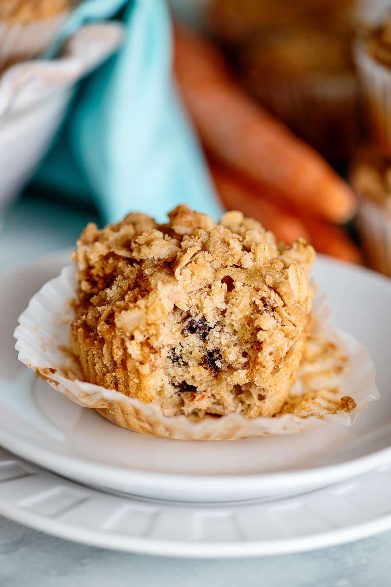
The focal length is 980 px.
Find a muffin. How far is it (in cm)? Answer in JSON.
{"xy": [193, 313], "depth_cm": 26.5}
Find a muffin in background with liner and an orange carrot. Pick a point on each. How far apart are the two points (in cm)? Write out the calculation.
Muffin in background with liner: pixel (305, 84), depth ~ 51.1 cm
Orange carrot: pixel (253, 134), depth ~ 46.4 cm
Gap in the image plane ~ 4.5 cm
Depth gap = 51.1 - 46.4 = 4.7 cm
Total distance = sqrt(gap in the image plane**2 + depth gap**2) = sqrt(4.5**2 + 4.7**2) = 6.5 cm
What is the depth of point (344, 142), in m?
0.538
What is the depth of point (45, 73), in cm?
32.4
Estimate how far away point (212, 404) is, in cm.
27.4
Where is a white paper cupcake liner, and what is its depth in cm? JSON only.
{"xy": [149, 418], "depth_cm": 25.8}
